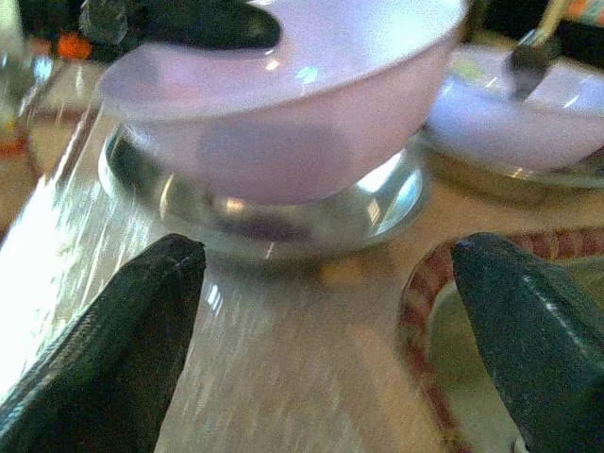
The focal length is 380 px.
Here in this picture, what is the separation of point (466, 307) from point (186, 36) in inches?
6.73

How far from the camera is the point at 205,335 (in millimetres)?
138

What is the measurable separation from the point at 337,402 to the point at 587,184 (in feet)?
0.673

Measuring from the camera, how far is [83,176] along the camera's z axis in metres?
0.213

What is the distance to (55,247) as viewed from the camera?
0.551 feet

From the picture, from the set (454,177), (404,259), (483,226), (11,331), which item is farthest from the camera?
(454,177)

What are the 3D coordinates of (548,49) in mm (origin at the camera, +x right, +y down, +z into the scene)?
(123, -85, 186)

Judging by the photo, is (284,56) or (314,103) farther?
(284,56)

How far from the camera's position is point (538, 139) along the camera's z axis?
221 millimetres

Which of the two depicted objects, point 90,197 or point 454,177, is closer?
point 90,197

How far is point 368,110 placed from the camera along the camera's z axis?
0.369 ft

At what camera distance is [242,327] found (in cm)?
14.2

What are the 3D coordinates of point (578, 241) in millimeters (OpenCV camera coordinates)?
(165, 11, 223)

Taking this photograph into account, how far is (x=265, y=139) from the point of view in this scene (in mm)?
111

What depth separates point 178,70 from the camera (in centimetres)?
18.2

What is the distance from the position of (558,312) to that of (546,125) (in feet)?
0.637

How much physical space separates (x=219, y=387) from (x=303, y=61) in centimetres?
16.3
